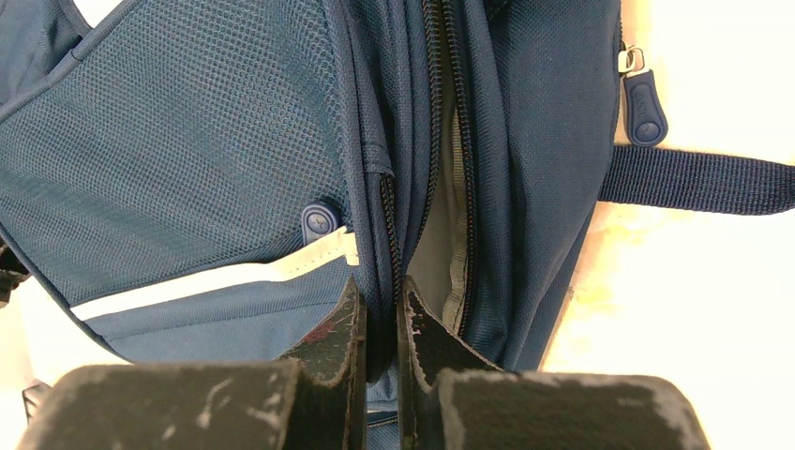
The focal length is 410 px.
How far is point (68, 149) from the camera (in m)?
0.173
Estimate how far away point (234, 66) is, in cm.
13.1
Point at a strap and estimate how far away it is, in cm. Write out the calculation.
Pixel: (697, 183)
Endpoints: (696, 210), (702, 153)
Apparent span = √((702 − 696)² + (210 − 153)²) = 57 px
Physical span ≈ 2.2 cm
Depth = focal length × physical span / apparent span = 410 × 2.2 / 57 = 15.8 cm
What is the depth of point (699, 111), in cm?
15.2
